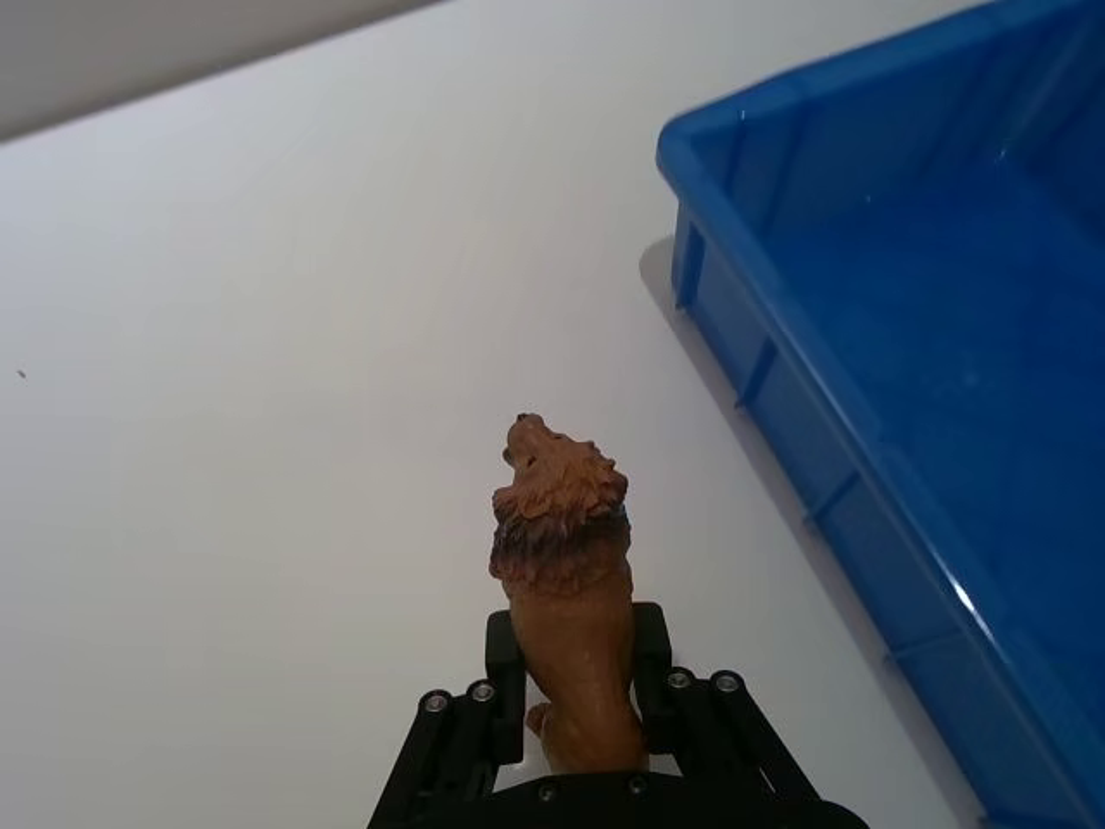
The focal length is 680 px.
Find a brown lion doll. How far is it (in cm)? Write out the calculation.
Position in the image: (561, 536)
Endpoints: (508, 597), (630, 588)
Apparent size = √((630 − 508)² + (597 − 588)²) = 122 px
Physical size ≈ 2.8 cm
Distance from the camera = focal length × physical size ÷ apparent size = 680 × 2.8 ÷ 122 = 15.6 cm
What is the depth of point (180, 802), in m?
0.196
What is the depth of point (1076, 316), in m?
0.251
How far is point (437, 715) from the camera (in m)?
0.144
